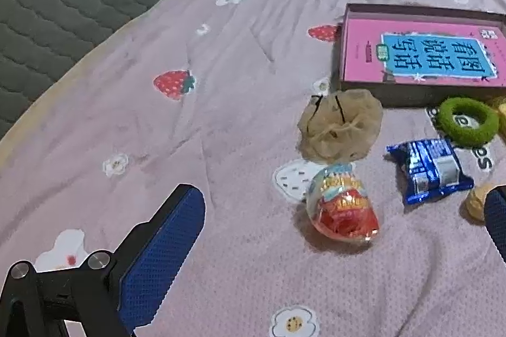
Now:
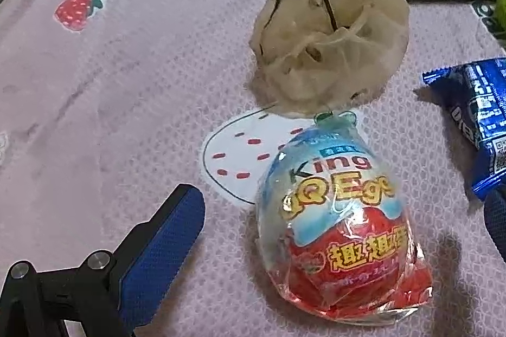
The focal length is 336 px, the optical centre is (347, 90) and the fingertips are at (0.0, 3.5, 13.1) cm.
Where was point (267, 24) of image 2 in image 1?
[311, 118]
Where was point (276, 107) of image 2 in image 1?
[312, 158]
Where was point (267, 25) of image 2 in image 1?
[311, 118]
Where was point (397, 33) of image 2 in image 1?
[375, 126]
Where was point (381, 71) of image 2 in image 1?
[366, 145]
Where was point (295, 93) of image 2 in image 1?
[323, 153]
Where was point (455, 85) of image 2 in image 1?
[402, 152]
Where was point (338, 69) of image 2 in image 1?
[345, 142]
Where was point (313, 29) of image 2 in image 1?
[333, 121]
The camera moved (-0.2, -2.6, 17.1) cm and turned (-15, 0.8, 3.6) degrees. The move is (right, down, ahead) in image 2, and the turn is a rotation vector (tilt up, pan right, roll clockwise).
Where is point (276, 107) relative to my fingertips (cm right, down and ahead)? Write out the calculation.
In image 1: (312, 158)
Lens distortion: too large to triangulate
Depth by eye: about 16.7 cm
Right of the camera = (x - centre x) * depth / focal length = (276 - 347) * 16.7 / 336 = -3.5 cm
Down from the camera = (y - centre y) * depth / focal length = (107 - 90) * 16.7 / 336 = 0.8 cm
Offset = (right, down, depth) - fingertips = (-3.5, 0.8, 16.7) - (0.0, 3.5, 13.1) = (-3.5, -2.7, 3.6) cm
If I closed now, would that point be between the fingertips? no
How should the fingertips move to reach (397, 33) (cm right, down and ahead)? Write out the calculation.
In image 1: (375, 126)
Lens distortion: small
With the camera's turn undone = (375, 126) rotated by (15, -0.8, -3.6) degrees = (370, 36)
Disparity in x = 370 - 397 = -27 px
Pixels from centre = 370 - 347 = 23 px
Depth = (focal length * move right - pixels from centre * move ahead) / disparity = (336 * (-0.2) - 23 * 17.1) / (-27) = (-67.2 - 393.3) / (-27) = -460.5 / (-27) = 17.1 cm
Right of the camera = (x - centre x) * depth / focal length = (397 - 347) * 17.1 / 336 = 2.5 cm
Down from the camera = (y - centre y) * depth / focal length = (33 - 90) * 17.1 / 336 = -2.9 cm
Offset = (right, down, depth) - fingertips = (2.5, -2.9, 17.1) - (0.0, 3.5, 13.1) = (2.5, -6.4, 4.0) cm
If I closed now, would that point be between the fingertips? no
